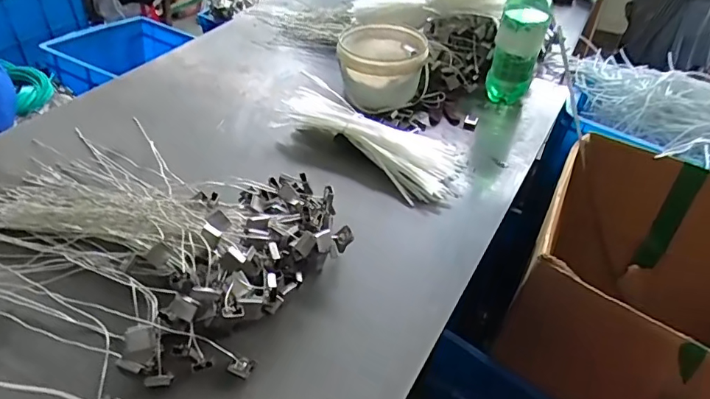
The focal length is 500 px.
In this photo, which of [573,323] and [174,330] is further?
[573,323]

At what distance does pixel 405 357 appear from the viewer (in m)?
0.74

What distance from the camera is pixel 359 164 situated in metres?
1.05

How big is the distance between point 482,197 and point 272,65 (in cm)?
81.2

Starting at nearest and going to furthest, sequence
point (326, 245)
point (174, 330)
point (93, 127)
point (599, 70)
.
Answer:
point (174, 330) → point (326, 245) → point (93, 127) → point (599, 70)

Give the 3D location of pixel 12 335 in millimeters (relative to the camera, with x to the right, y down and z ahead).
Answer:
(-485, 193, 711)

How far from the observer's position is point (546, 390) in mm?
1001

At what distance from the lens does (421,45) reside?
51.13 inches

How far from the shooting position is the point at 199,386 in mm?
642

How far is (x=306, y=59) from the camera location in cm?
149.7

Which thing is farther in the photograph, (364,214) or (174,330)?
(364,214)

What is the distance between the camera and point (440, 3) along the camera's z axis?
4.637 ft

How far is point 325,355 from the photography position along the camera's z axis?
713mm

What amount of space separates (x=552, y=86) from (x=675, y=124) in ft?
1.06

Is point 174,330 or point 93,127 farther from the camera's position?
point 93,127

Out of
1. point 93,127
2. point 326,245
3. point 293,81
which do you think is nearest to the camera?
point 326,245

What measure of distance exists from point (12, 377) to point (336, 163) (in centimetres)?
65.8

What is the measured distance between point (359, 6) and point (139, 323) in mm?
1228

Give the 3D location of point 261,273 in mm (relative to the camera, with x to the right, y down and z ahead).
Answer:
(-136, 107, 724)

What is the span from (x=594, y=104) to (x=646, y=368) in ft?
2.73

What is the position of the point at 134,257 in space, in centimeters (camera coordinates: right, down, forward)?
(-34.8, 9.1, 79.1)

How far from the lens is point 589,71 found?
149.1cm

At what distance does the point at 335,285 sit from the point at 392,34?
2.592 feet
